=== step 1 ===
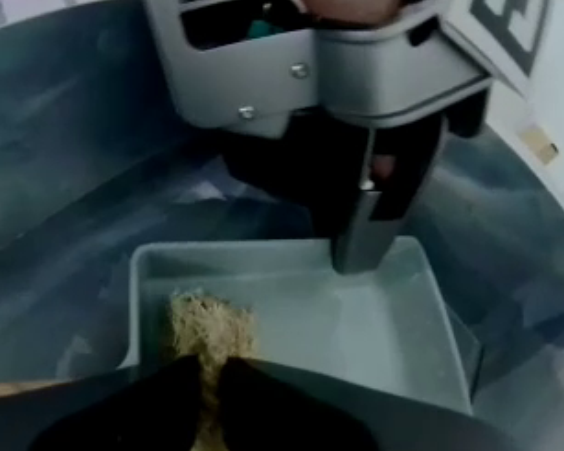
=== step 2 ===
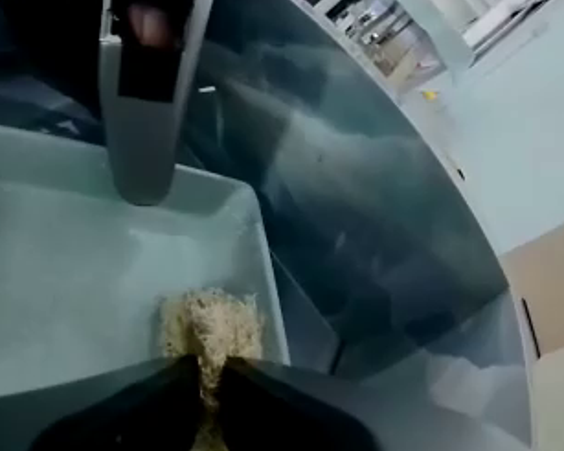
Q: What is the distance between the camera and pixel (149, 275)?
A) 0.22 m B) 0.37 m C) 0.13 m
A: C
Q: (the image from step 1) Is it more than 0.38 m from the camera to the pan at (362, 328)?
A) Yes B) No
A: B
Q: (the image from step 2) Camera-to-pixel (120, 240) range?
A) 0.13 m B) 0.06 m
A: A
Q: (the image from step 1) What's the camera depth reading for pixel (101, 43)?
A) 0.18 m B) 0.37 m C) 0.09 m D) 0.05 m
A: C
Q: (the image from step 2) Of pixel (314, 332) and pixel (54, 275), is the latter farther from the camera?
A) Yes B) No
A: B
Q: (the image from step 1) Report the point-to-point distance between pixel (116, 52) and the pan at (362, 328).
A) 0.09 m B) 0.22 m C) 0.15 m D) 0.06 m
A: B
